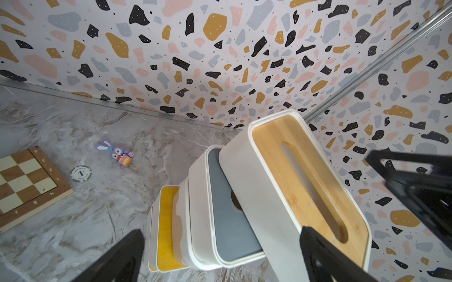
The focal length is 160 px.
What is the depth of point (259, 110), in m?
0.720
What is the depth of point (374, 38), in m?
0.524
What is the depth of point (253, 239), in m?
0.176
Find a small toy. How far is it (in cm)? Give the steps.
Pixel: (121, 155)
Edge pixels: (97, 144), (131, 161)
Size in the image = sqrt((131 - 97)^2 + (161 - 144)^2) = 38 px
Real size ≈ 10.5 cm
Depth = focal length * real size / size in the image = 160 * 10.5 / 38 = 44.2 cm
